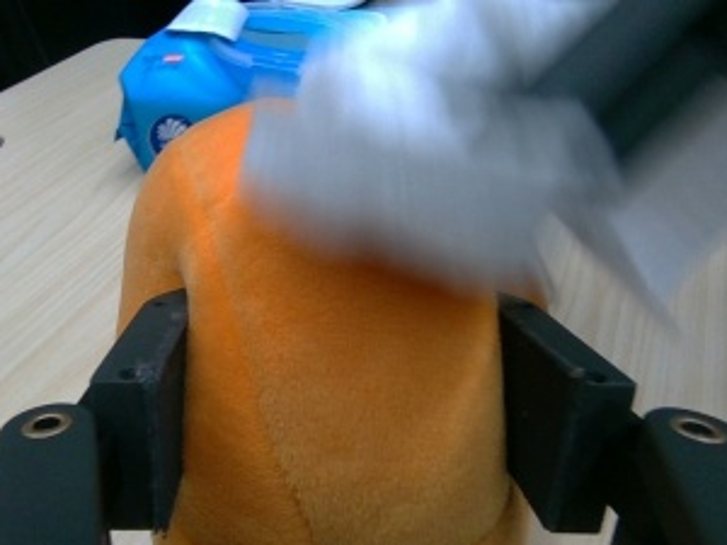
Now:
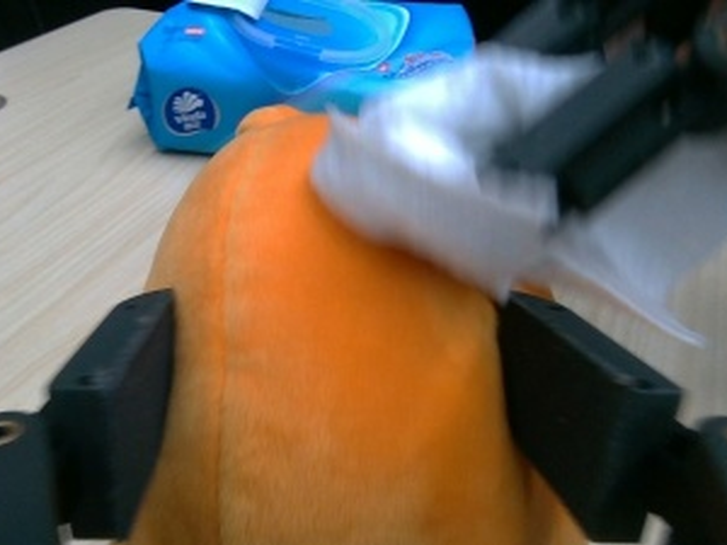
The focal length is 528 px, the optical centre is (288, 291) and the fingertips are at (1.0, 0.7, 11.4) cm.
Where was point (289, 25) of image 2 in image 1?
[267, 43]
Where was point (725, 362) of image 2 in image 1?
out of view
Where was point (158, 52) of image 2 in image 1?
[139, 82]
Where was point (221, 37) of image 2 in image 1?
[200, 62]
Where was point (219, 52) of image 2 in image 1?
[198, 76]
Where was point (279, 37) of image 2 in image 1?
[257, 56]
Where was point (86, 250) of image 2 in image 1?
[78, 285]
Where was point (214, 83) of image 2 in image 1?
[195, 108]
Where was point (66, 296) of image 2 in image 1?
[59, 333]
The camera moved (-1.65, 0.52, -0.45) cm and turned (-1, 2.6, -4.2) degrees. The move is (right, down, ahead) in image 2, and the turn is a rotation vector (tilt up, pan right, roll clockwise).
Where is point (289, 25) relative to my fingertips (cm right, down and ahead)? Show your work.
Match in image 1: (267, 43)
Lens distortion: small
With the camera's turn undone = (267, 43) rotated by (1, -2.6, 4.2) degrees = (261, 29)
Disparity in x = 261 - 289 = -28 px
Pixels from centre = 261 - 288 = -27 px
Depth = (focal length * move right - pixels from centre * move ahead) / disparity = (528 * (-1.65) - (-27) * (-0.45)) / (-28) = (-871.2 - 12.15) / (-28) = -883.35 / (-28) = 31.5 cm
Right of the camera = (x - centre x) * depth / focal length = (289 - 288) * 31.5 / 528 = 0.1 cm
Down from the camera = (y - centre y) * depth / focal length = (25 - 291) * 31.5 / 528 = -15.9 cm
From the fingertips = (right, down, depth) - fingertips = (0.1, -15.9, 31.5) - (1.0, 0.7, 11.4) = (-0.9, -16.6, 20.1) cm
Would the fingertips close on that exact spot? no
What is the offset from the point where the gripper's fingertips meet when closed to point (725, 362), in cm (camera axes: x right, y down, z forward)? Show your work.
Match in image 1: out of view, so can't triangulate
Estimated depth ~ 20.8 cm
Right of the camera ~ 17.4 cm
Down from the camera ~ 2.8 cm
From the fingertips = (right, down, depth) - fingertips = (17.4, 2.8, 20.8) - (1.0, 0.7, 11.4) = (16.4, 2.1, 9.4) cm
Would the fingertips close on that exact spot? no
